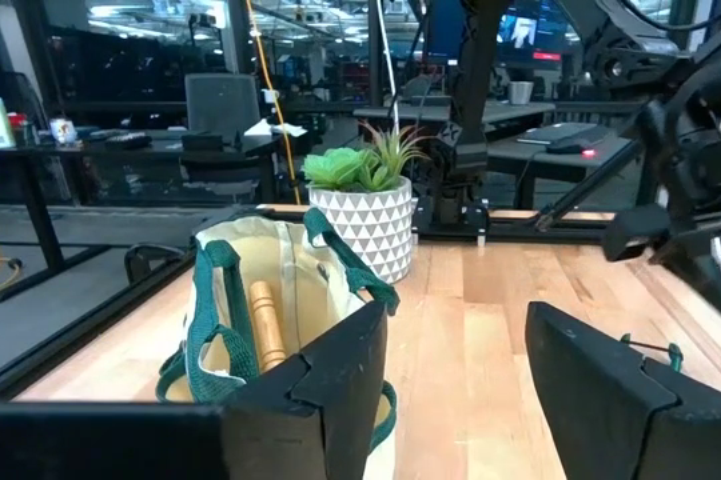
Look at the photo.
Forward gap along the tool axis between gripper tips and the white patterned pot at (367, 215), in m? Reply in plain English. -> Estimated 0.405 metres.
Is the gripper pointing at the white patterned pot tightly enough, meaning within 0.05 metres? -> no
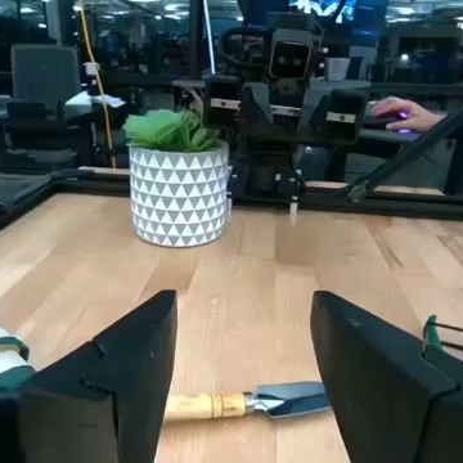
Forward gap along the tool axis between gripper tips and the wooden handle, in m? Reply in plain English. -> Estimated 0.136 metres.
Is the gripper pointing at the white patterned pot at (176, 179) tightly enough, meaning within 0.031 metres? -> no
